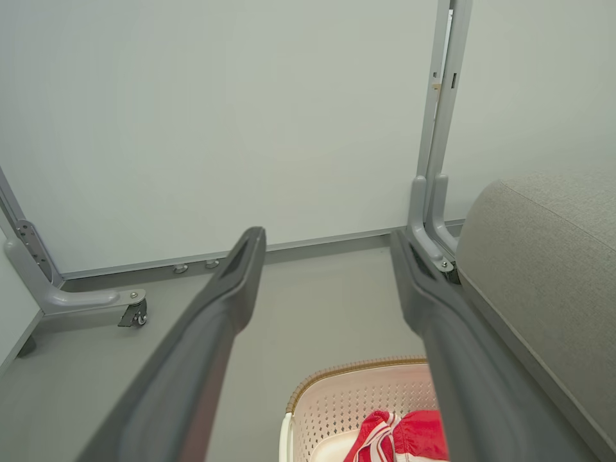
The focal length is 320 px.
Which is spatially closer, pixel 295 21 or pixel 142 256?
pixel 295 21

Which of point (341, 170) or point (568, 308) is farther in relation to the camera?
point (341, 170)

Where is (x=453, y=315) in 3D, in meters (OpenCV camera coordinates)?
(0.034, 0.020, 0.073)

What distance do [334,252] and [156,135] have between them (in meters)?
0.57

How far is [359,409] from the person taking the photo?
50.9 centimetres

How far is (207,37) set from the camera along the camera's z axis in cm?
60.0

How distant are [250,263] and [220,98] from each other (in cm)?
66.0

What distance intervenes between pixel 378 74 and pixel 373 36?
0.08 meters

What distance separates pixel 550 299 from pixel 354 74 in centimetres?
57.3

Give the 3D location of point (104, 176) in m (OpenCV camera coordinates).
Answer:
(-0.447, -0.119, 0.695)

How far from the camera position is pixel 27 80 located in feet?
1.89

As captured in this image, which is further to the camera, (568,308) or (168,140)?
(168,140)

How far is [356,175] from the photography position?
817mm

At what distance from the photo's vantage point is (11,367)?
667 millimetres

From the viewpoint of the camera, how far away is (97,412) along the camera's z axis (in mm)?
578

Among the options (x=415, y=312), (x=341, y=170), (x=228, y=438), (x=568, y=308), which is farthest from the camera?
(x=341, y=170)

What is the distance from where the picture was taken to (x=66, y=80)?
0.59m

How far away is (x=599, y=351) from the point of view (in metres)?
0.39

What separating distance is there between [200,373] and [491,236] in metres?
0.64

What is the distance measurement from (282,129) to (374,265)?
0.45 metres

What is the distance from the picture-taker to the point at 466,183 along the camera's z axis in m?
0.90

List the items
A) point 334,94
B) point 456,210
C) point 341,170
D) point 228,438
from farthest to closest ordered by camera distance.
point 456,210
point 341,170
point 334,94
point 228,438

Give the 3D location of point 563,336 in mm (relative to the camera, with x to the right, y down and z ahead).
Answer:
(376, 156, 446)
